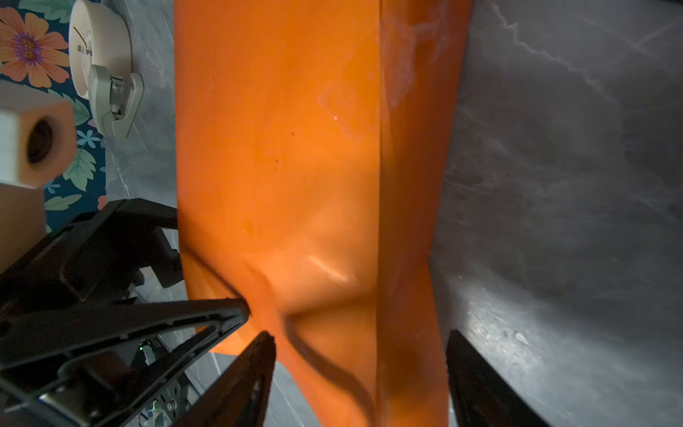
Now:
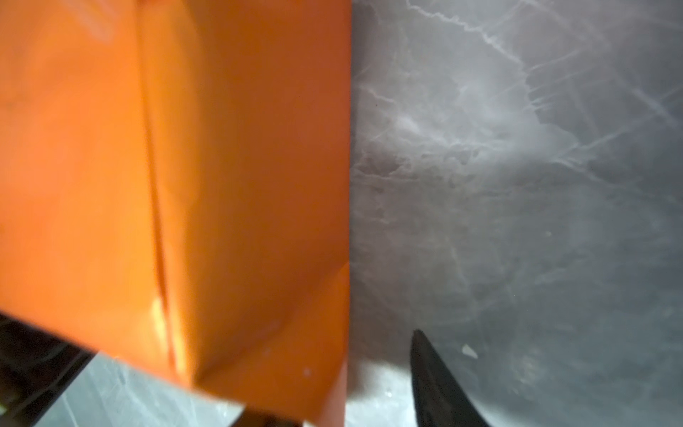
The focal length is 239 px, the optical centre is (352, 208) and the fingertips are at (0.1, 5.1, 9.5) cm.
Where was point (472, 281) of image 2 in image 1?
[534, 284]
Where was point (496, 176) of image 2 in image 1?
[573, 203]
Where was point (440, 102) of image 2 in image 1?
[532, 132]
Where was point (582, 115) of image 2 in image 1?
[673, 161]
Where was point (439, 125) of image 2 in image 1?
[527, 151]
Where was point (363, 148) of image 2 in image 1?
[452, 161]
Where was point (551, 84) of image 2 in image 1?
[647, 129]
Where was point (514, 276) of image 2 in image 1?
[574, 287]
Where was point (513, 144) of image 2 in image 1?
[596, 177]
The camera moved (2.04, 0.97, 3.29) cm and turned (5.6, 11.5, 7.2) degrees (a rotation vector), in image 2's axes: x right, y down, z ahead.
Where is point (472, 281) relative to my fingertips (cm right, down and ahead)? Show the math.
In image 1: (534, 284)
Lens distortion: small
Without the rotation = (534, 284) rotated by (-5.6, -11.5, -7.2) degrees = (480, 281)
Shift in x = 480 − 472 = 8 px, too small to triangulate
Estimated depth ≈ 9.6 cm
Right of the camera ≈ 4.8 cm
Down from the camera ≈ 2.7 cm
Offset = (right, down, depth) − fingertips = (4.8, 2.7, 9.6) − (0.1, 5.1, 9.5) = (4.7, -2.4, 0.1) cm
Would the fingertips close on that exact spot? no
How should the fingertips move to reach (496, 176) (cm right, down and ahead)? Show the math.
In image 1: (573, 203)
Lens distortion: small
Without the rotation = (573, 203) rotated by (-5.6, -11.5, -7.2) degrees = (496, 204)
Shift in y = 204 − 176 = 28 px
Pixels from centre = 204 − 208 = -4 px
Depth = (focal length × move down − pixels from centre × move ahead) ÷ shift = (239 × 0.97 − (-4) × 3.29) ÷ 28 = (231.83 − (-13.16)) ÷ 28 = 244.99 ÷ 28 = 8.7 cm
Right of the camera = (x − centre x) × depth ÷ focal length = (496 − 352) × 8.7 ÷ 239 = 5.2 cm
Down from the camera = (y − centre y) × depth ÷ focal length = (176 − 208) × 8.7 ÷ 239 = -1.2 cm
Offset = (right, down, depth) − fingertips = (5.2, -1.2, 8.7) − (0.1, 5.1, 9.5) = (5.1, -6.3, -0.8) cm
Would the fingertips close on that exact spot? no
